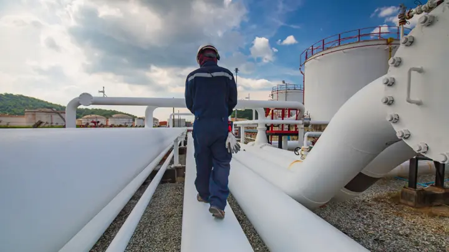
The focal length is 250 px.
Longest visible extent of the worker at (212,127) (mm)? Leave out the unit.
1889

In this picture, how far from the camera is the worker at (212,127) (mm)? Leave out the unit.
2604

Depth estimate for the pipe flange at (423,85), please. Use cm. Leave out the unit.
199.5

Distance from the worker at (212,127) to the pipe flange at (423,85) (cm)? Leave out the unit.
187.3

